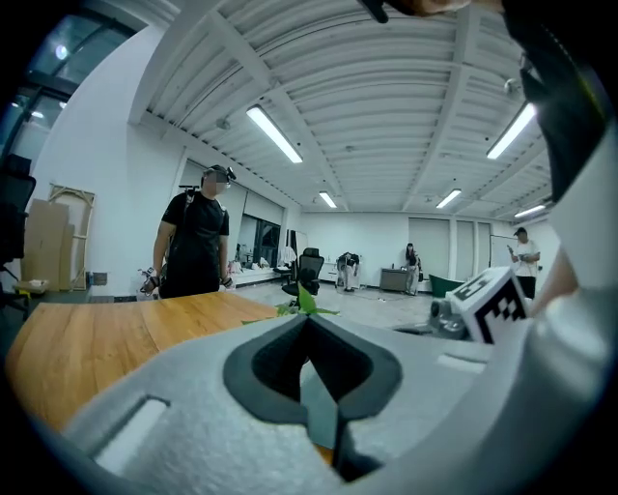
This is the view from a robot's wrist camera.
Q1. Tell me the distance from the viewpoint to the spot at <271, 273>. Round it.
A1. 462 cm

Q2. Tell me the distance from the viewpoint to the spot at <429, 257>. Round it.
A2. 418 cm

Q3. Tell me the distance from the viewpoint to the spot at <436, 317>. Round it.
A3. 13 cm

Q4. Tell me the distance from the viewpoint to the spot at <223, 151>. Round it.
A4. 246 cm

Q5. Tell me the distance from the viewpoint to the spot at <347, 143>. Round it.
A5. 212 cm

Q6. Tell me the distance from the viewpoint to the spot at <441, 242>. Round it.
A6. 406 cm

